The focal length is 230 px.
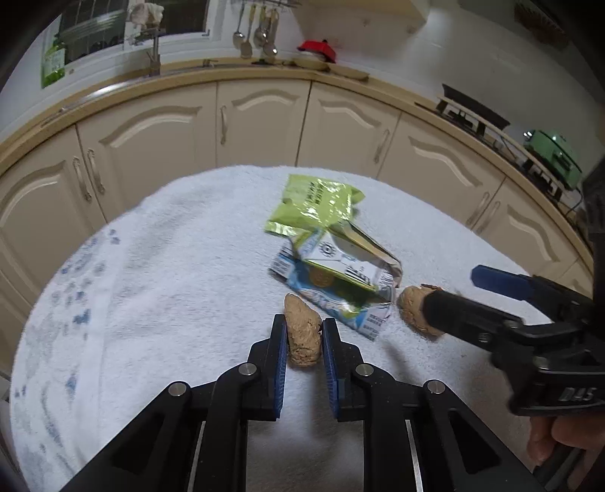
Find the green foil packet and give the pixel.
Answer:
(315,206)

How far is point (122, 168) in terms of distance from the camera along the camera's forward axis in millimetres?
402

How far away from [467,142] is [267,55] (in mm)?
1004

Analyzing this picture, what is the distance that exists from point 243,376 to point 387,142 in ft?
2.57

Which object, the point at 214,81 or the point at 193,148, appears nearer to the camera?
the point at 214,81

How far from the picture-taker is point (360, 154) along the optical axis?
29.93 inches

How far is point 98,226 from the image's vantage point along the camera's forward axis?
421 mm

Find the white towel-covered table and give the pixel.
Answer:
[170, 272]

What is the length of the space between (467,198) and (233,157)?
0.71m

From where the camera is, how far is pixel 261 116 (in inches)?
25.08

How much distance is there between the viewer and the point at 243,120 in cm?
59.6

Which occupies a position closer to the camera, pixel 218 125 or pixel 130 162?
pixel 130 162

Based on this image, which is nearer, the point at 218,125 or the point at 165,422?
the point at 165,422

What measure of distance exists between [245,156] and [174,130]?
0.903ft

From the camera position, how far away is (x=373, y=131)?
0.68 m

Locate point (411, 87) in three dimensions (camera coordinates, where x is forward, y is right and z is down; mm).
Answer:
(882, 515, -847)

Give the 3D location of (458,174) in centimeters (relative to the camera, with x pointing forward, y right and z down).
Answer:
(58.1, 44.6, -25.5)

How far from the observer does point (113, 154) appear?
36.3cm

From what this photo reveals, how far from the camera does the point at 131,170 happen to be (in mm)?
425
